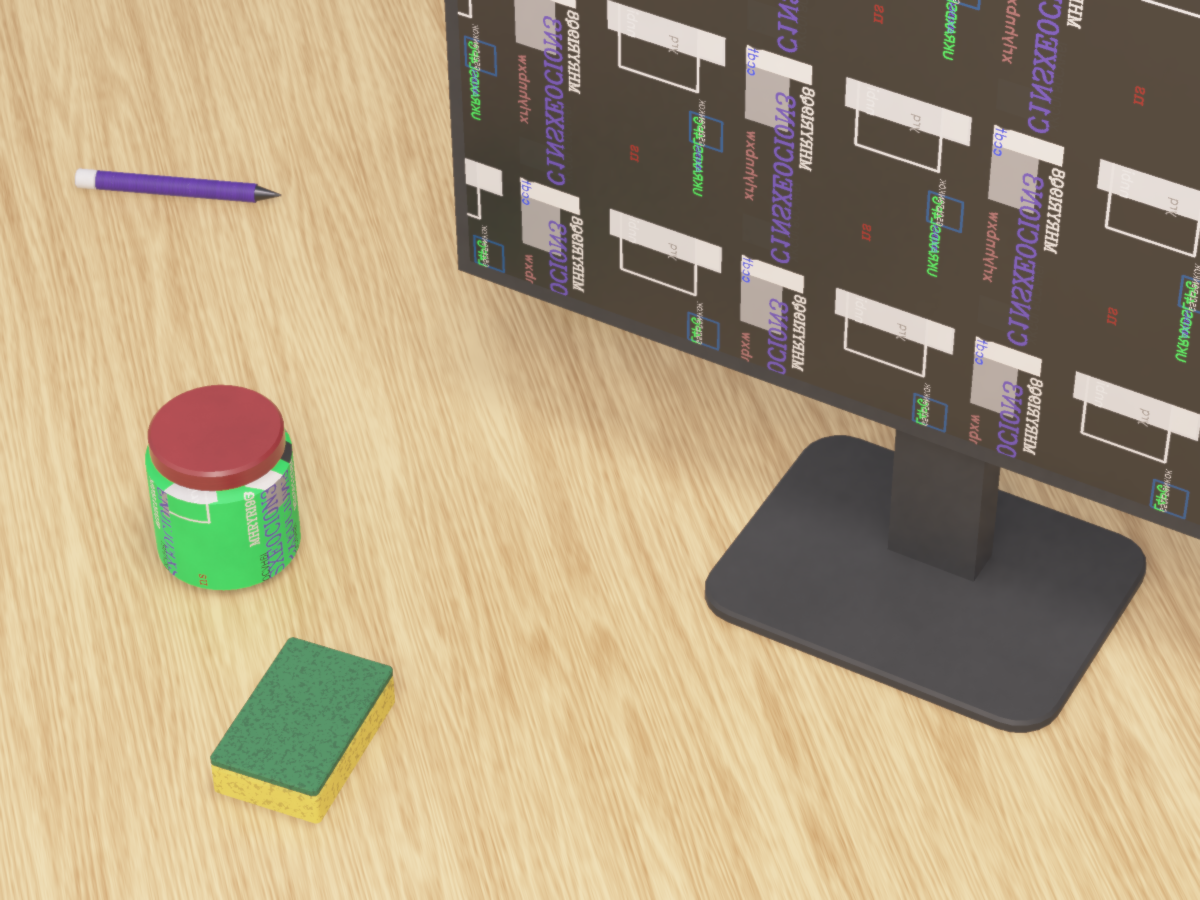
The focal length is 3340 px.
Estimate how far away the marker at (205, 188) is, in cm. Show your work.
Actual span ≈ 13.8 cm
Opposite edges: (75, 177), (281, 195)
Span in the image = √((281 − 75)² + (195 − 177)²) = 207 px
Depth = focal length × actual span / span in the image = 3340 × 13.8 / 207 = 222.7 cm
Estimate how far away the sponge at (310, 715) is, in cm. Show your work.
Actual span ≈ 10.3 cm
Opposite edges: (255, 804), (349, 654)
Span in the image = √((349 − 255)² + (804 − 654)²) = 177 px
Depth = focal length × actual span / span in the image = 3340 × 10.3 / 177 = 194.4 cm
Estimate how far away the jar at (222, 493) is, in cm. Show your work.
Actual span ≈ 11.8 cm
Opposite edges: (211, 385), (232, 589)
Span in the image = √((232 − 211)² + (589 − 385)²) = 205 px
Depth = focal length × actual span / span in the image = 3340 × 11.8 / 205 = 192.3 cm
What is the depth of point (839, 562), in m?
1.937
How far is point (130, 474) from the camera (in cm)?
201.2
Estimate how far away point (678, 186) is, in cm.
183.5
